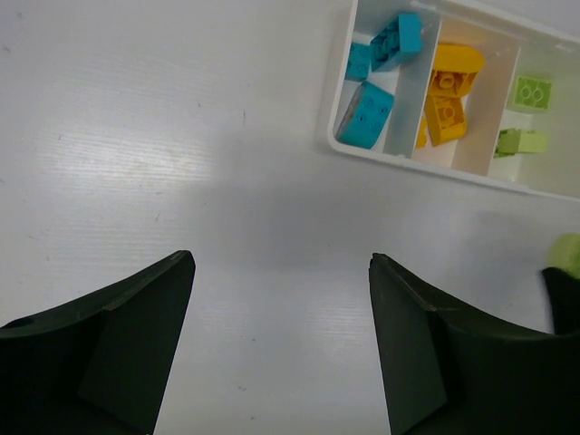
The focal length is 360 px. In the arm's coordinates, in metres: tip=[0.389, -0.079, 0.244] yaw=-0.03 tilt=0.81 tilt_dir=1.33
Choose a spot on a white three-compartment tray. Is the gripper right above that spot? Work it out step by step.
White three-compartment tray: at (517, 47)
Going straight down, the gripper lands at: (239, 215)
Offset right in the image ≈ 0.256 m
Offset up in the image ≈ 0.164 m
Image right, in the arm's axes = (cos(yaw), sin(yaw)) = (cos(-0.03), sin(-0.03)) = (1.000, -0.030)
Image up, in the arm's axes = (-sin(yaw), cos(yaw)) = (0.030, 1.000)
Move = offset right × image right + offset up × image up = 0.256 × (1.000, -0.030) + 0.164 × (0.030, 1.000) = (0.261, 0.156) m
Target = tip + move = (0.389, -0.079) + (0.261, 0.156) = (0.650, 0.077) m
Distance to move = √(0.261² + 0.156²) = 0.304 m
Lined up (within 0.02 m)? 0.304 ≥ 0.02, so no
